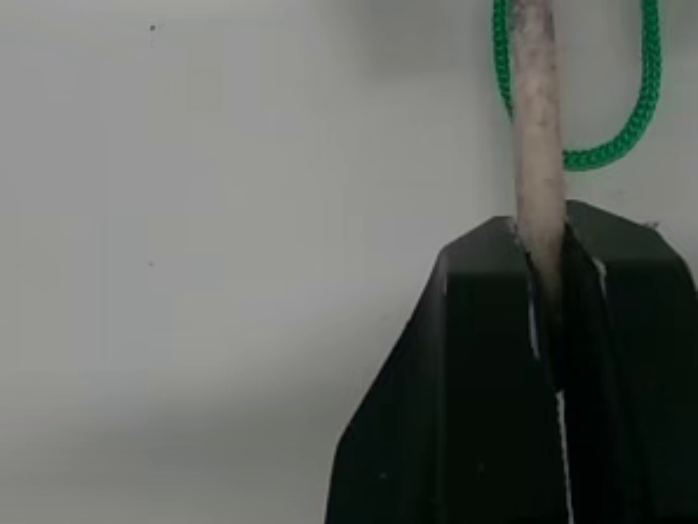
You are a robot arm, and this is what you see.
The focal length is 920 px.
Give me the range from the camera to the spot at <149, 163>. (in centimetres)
The depth is 12.4 centimeters.

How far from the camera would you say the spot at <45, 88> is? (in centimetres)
I'd estimate 12.7 centimeters.

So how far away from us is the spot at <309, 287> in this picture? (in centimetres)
Maybe 11.9 centimeters.

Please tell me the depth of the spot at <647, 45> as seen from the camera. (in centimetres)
Estimated at 11.9 centimeters.

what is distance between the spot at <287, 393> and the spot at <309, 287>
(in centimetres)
I'd say 1.3 centimeters.

